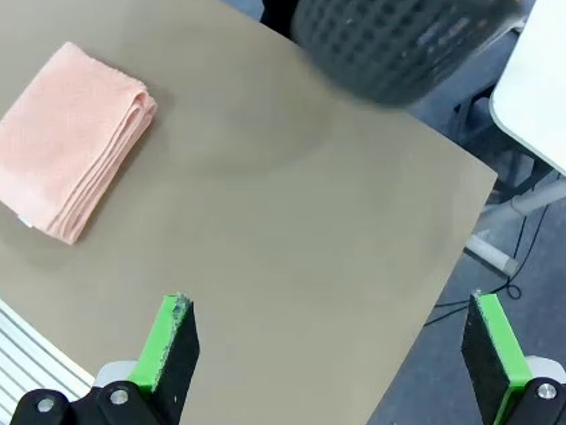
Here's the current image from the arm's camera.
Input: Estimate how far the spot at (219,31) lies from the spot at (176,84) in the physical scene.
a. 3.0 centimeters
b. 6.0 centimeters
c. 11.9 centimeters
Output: c
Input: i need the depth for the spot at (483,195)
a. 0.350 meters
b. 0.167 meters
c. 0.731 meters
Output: c
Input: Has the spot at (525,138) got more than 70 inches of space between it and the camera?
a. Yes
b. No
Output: b
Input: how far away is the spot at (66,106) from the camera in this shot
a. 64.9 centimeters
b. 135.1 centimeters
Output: a
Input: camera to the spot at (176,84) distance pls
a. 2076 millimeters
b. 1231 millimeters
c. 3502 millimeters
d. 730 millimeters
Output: d
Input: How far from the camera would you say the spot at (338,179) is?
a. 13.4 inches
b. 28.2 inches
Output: b
